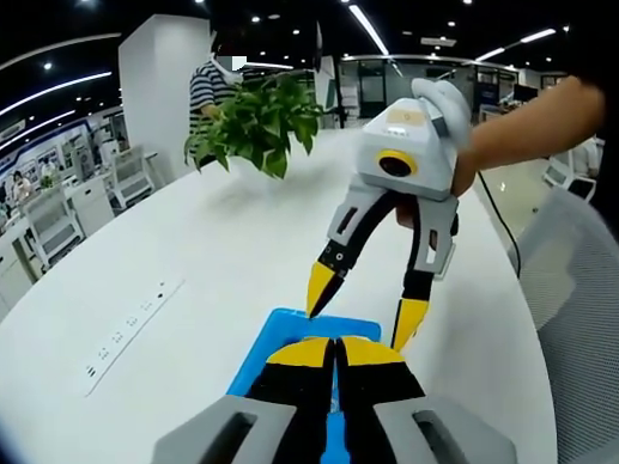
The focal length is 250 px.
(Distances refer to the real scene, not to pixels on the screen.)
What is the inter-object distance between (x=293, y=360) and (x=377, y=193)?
0.157 meters

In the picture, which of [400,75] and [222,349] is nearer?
[222,349]

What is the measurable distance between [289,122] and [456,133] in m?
0.541

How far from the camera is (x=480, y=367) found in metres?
0.211

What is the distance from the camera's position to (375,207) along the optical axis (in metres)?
0.207

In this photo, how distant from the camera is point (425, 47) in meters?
4.148

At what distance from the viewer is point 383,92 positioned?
5193mm

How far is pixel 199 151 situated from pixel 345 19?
4603mm

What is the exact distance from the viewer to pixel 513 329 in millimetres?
237

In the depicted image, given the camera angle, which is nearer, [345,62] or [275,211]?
[275,211]

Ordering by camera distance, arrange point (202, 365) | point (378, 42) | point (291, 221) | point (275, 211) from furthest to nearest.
point (378, 42), point (275, 211), point (291, 221), point (202, 365)

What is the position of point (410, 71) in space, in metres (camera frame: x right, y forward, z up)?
(2.286, 4.739, 3.804)

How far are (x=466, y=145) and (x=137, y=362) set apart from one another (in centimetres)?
45.3

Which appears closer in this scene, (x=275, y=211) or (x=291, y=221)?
(x=291, y=221)

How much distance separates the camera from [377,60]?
15.791ft

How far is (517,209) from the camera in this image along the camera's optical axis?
1.889 meters

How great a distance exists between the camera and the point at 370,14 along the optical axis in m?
3.095

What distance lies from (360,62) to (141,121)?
16.188 ft

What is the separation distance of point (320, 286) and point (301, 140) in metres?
0.541

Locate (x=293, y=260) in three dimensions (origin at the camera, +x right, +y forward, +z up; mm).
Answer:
(-28, 448, -50)

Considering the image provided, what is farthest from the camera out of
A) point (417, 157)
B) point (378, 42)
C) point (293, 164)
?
point (378, 42)

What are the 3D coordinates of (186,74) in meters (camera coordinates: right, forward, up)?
(-1.632, 2.494, 1.967)

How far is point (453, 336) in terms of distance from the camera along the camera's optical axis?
259mm
